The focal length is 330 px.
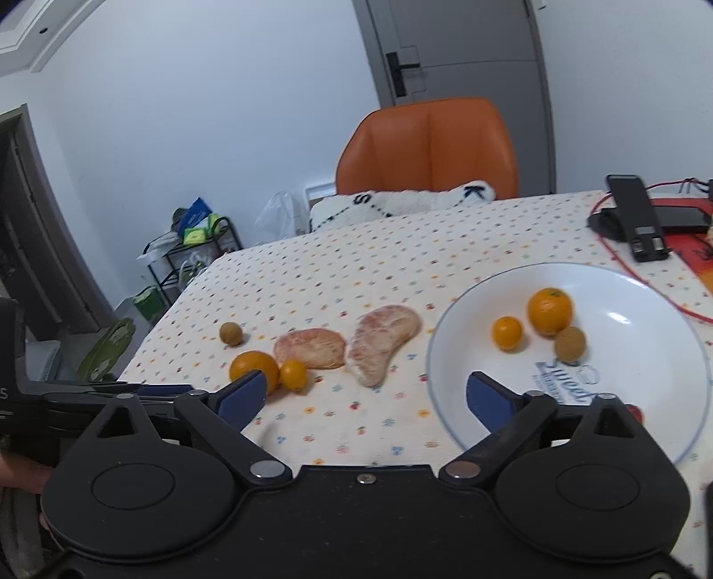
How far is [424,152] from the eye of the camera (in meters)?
0.786

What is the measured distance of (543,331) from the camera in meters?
0.230

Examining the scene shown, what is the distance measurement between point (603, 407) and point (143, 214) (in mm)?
2451

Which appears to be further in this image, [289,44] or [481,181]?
[289,44]

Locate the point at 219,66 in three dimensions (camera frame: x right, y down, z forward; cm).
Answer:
(-77.7, -121.0, 133.7)

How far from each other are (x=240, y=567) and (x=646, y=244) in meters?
0.435

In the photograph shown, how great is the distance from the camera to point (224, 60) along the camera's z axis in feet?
4.321

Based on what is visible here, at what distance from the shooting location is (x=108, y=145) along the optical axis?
1557 millimetres

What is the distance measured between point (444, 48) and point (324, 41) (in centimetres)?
58.2

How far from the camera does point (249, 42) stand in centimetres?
126.9

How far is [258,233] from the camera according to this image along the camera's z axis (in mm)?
1906

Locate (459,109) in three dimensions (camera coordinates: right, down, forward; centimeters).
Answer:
(22.4, -44.5, 69.3)

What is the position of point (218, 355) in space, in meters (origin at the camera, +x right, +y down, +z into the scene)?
(-0.161, 0.067, 0.335)

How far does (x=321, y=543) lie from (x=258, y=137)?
1.857m

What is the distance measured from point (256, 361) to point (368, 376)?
3.61 inches

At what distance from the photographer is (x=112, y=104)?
4.588 feet

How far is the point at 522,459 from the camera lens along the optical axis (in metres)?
0.056

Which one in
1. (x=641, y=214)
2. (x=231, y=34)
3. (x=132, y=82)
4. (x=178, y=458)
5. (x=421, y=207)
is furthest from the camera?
(x=132, y=82)

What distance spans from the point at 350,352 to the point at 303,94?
160.6 centimetres

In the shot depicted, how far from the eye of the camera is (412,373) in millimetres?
255

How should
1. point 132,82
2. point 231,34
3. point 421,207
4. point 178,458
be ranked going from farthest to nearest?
point 132,82 → point 231,34 → point 421,207 → point 178,458

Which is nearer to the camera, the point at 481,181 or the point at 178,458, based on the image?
the point at 178,458
